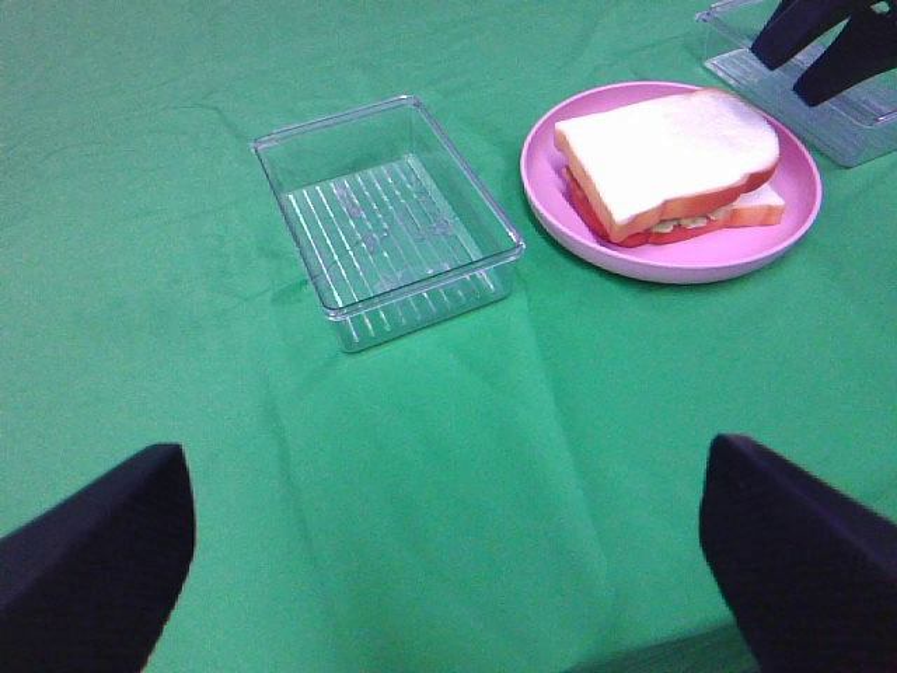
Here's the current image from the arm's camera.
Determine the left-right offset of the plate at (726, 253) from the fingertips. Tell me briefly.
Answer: Just about 0.198m to the right.
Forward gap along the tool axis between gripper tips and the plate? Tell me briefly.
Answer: Roughly 0.355m ahead of the tips.
